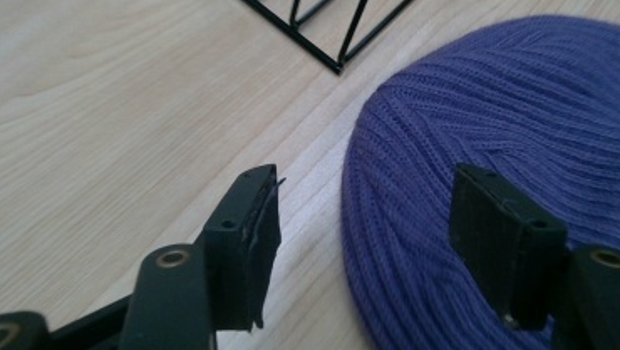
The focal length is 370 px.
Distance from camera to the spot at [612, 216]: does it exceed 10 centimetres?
Yes.

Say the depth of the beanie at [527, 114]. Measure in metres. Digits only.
0.160

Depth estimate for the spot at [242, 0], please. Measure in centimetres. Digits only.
19.6

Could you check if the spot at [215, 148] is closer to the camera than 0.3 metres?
Yes.

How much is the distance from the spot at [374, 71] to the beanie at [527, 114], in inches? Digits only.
2.9

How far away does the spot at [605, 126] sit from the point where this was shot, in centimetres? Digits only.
15.6

